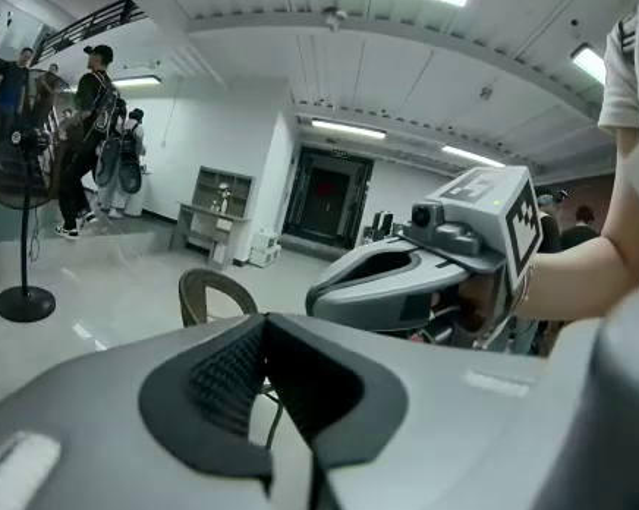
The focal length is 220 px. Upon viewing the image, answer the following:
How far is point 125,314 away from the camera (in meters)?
1.213

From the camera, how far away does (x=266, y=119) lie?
2.756 meters

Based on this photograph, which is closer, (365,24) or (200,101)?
(365,24)

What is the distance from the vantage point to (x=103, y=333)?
959 mm

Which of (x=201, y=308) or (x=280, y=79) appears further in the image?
(x=280, y=79)

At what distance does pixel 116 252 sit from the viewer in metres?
1.757

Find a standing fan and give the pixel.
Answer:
(27,230)

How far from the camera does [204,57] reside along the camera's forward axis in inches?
74.37

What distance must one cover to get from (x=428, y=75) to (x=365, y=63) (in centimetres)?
77.5

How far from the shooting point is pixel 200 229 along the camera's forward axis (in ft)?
9.657

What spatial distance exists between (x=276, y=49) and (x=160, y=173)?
2701 millimetres

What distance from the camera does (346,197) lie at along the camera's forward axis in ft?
17.297

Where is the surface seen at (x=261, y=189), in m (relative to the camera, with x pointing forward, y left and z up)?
(2.998, 0.816, 0.931)

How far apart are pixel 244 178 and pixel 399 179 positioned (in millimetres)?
3792

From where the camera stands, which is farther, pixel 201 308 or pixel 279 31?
pixel 279 31

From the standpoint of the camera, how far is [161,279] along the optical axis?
191.1 cm

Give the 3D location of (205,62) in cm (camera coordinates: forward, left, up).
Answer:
(196.9, 140.8, 255.0)

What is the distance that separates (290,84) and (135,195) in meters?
3.101
